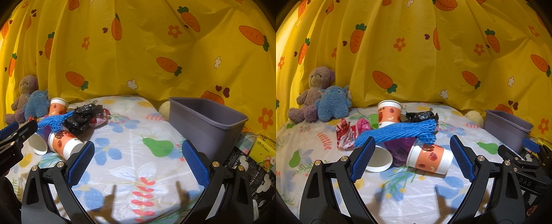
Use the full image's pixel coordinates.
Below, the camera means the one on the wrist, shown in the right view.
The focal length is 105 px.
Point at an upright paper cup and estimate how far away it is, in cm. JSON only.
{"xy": [389, 111], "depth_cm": 26.1}
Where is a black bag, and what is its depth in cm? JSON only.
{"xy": [420, 115], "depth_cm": 30.6}
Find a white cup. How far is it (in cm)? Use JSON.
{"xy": [378, 160], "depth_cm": 18.9}
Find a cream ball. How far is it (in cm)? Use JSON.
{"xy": [474, 117], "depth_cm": 51.7}
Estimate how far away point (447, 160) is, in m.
0.169
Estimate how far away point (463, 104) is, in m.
0.650
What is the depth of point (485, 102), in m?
0.635
